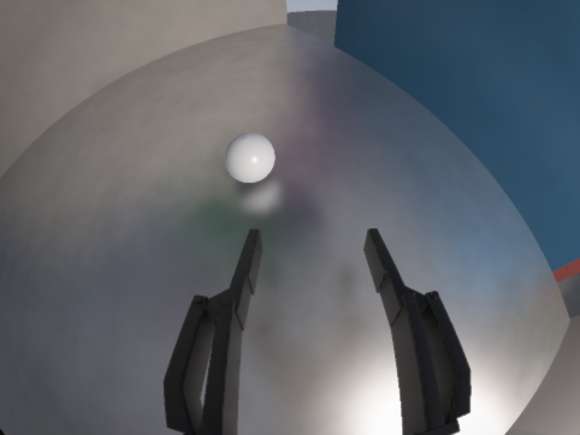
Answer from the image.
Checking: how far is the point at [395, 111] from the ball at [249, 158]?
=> 237 mm.
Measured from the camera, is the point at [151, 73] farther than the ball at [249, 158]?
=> Yes.
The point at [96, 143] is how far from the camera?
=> 281 mm.
